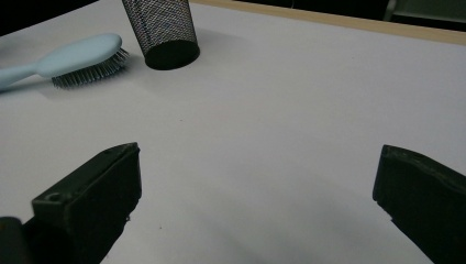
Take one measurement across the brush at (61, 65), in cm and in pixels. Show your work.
Actual size ≈ 5.3 cm
Opposite edges: (56, 48), (69, 87)
Apparent size = √((69 - 56)² + (87 - 48)²) = 41 px
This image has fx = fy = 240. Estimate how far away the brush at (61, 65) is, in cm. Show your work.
Depth = focal length × actual size / apparent size = 240 × 5.3 / 41 = 31.0 cm
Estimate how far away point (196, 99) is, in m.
0.280
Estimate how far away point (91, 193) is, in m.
0.063
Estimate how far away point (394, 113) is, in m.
0.226
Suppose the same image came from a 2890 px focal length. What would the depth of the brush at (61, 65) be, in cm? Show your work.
Depth = focal length × actual size / apparent size = 2890 × 5.3 / 41 = 373.6 cm
